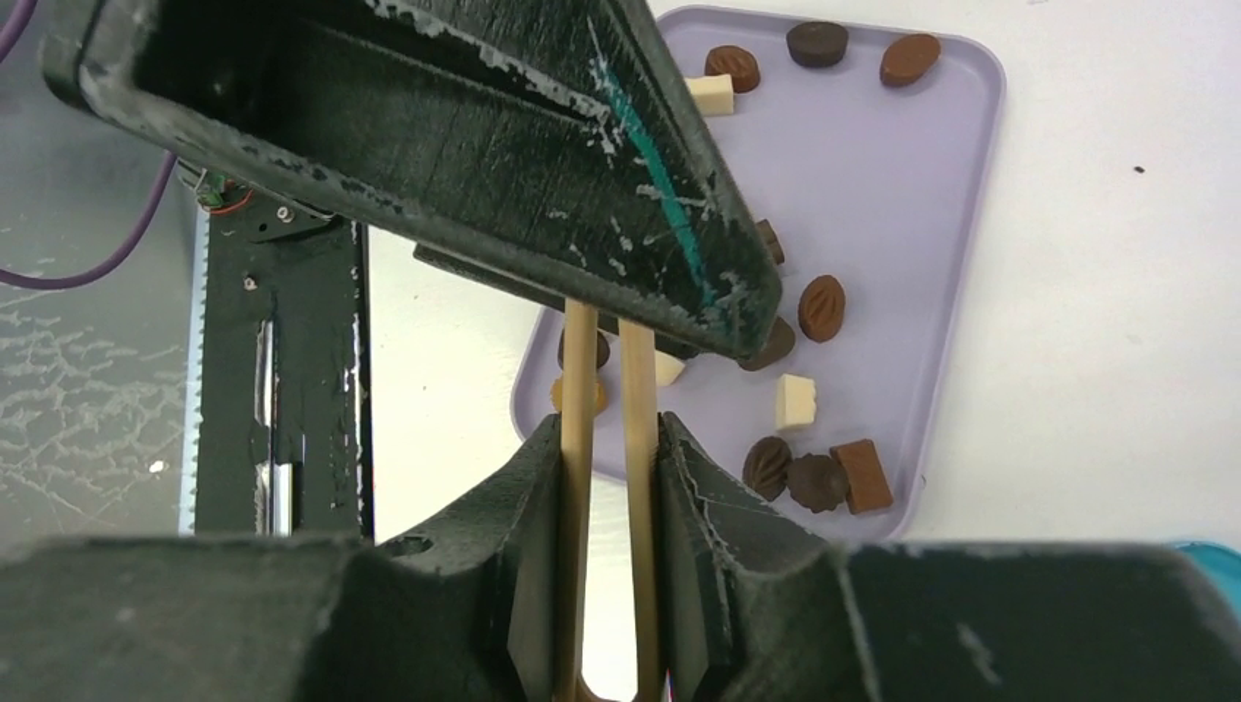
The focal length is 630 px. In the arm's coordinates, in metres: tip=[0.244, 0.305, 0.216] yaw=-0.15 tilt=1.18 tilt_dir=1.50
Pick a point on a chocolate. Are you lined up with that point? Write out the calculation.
Chocolate: pixel (730, 62)
Spot straight below the gripper: (610, 424)
Gap right in the image ≈ 0.040 m
Gap up in the image ≈ 0.259 m
Image right, in the arm's axes = (cos(yaw), sin(yaw)) = (cos(-0.15), sin(-0.15)) = (0.989, -0.149)
Image up, in the arm's axes = (-sin(yaw), cos(yaw)) = (0.149, 0.989)
Move = gap right * image right + gap up * image up = 0.040 * (0.989, -0.149) + 0.259 * (0.149, 0.989) = (0.078, 0.250) m
Goal = tip + move = (0.244, 0.305) + (0.078, 0.250) = (0.322, 0.555) m
Distance to move = sqrt(0.078^2 + 0.250^2) = 0.262 m
Lined up (within 0.02 m)? 0.262 >= 0.02, so no
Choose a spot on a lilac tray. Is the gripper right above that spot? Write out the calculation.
Lilac tray: pixel (859, 157)
Spot straight below the gripper: (610, 424)
Gap right in the image ≈ 0.112 m
Gap up in the image ≈ 0.191 m
Image right, in the arm's axes = (cos(yaw), sin(yaw)) = (cos(-0.15), sin(-0.15)) = (0.989, -0.149)
Image up, in the arm's axes = (-sin(yaw), cos(yaw)) = (0.149, 0.989)
Move = gap right * image right + gap up * image up = 0.112 * (0.989, -0.149) + 0.191 * (0.149, 0.989) = (0.139, 0.172) m
Goal = tip + move = (0.244, 0.305) + (0.139, 0.172) = (0.383, 0.477) m
Distance to move = sqrt(0.139^2 + 0.172^2) = 0.221 m
Lined up (within 0.02 m)? 0.221 >= 0.02, so no
